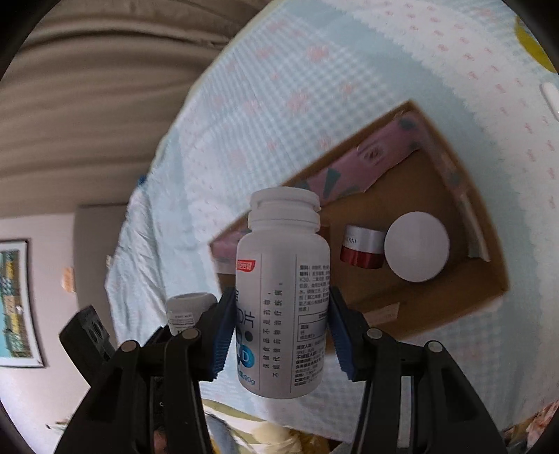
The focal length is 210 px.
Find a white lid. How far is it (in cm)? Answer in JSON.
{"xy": [416, 241], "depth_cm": 17.7}
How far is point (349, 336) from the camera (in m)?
0.077
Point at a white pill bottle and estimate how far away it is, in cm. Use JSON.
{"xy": [282, 259], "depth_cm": 9.2}
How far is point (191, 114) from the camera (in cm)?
54.3
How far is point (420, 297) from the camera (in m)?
0.174
